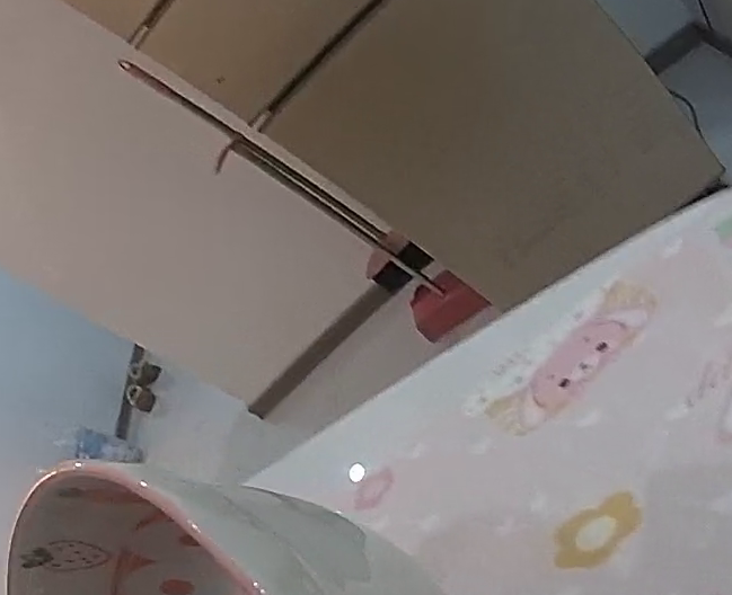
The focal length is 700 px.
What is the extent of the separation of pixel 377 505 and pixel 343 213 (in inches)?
45.63

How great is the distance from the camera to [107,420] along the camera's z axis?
323.4 cm

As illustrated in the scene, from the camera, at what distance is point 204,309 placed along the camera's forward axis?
1874 mm

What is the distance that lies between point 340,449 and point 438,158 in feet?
2.698

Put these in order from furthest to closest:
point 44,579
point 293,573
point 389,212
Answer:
1. point 389,212
2. point 44,579
3. point 293,573

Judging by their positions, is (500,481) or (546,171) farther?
(546,171)

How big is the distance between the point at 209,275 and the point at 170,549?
1.705 meters

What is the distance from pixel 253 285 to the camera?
5.997 feet

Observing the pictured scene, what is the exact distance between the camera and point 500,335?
0.321 meters

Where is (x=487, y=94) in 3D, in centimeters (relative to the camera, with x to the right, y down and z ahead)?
(18.1, -32.6, 105.3)

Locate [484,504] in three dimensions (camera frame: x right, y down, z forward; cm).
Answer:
(4.8, 8.4, 27.0)

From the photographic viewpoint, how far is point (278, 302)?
1872mm

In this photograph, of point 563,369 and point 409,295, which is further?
point 409,295

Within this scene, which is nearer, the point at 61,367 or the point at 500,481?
the point at 500,481

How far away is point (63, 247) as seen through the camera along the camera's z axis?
5.619 ft

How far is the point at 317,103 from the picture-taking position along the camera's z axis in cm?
104.7

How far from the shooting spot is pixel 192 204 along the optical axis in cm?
166.5

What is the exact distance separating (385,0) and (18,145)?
1.036 m

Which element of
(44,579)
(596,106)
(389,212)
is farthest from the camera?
(389,212)

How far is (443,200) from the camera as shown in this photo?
117.2cm

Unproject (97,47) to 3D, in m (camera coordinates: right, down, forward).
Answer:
(-0.604, -0.578, 1.404)

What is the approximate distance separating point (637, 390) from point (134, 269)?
5.566 feet

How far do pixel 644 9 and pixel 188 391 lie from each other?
2.262 metres
